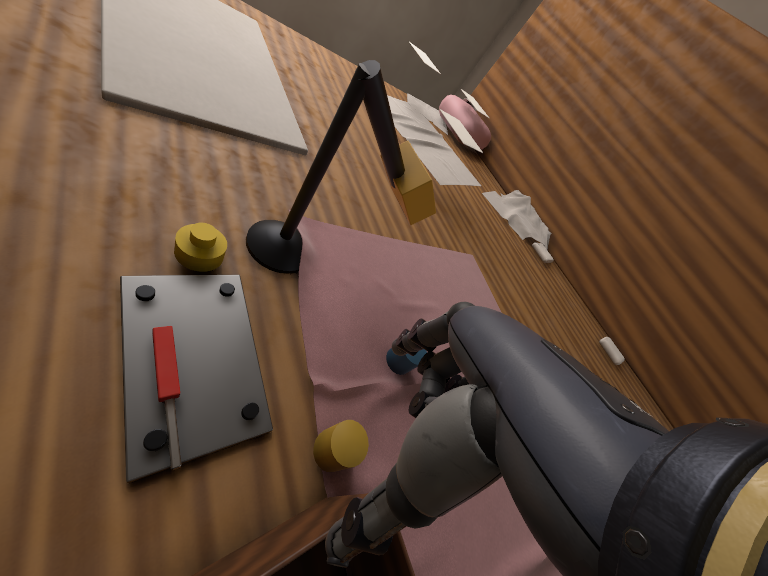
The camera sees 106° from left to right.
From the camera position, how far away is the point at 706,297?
96.9 centimetres

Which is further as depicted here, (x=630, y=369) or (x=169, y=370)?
(x=630, y=369)

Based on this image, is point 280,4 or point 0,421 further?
point 280,4

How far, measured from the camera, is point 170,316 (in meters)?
0.343

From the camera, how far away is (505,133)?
4.798 ft

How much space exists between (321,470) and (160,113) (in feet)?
2.077

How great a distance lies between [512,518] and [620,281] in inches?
42.07

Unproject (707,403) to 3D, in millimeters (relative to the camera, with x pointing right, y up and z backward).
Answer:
(1096, -391, -977)

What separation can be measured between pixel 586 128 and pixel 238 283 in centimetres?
147.3

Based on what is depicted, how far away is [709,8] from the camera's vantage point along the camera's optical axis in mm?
939

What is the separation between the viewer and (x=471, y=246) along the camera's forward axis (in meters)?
0.923

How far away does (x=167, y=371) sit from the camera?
300 mm

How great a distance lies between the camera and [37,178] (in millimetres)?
350

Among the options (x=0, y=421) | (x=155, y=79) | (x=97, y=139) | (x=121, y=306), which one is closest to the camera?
(x=0, y=421)

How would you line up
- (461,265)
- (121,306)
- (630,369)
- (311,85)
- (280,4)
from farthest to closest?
(280,4) > (630,369) > (311,85) > (461,265) > (121,306)

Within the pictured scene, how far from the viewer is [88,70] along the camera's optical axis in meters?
0.474

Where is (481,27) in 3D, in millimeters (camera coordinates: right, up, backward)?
(860, 2297, -2543)

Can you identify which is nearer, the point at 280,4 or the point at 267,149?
the point at 267,149

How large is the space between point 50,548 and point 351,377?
1.008ft

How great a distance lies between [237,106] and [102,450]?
25.36 inches

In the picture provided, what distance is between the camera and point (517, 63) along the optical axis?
140.4 centimetres

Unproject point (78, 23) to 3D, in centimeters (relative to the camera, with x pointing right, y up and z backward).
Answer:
(-54.6, 47.2, -51.5)

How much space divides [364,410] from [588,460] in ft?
1.286
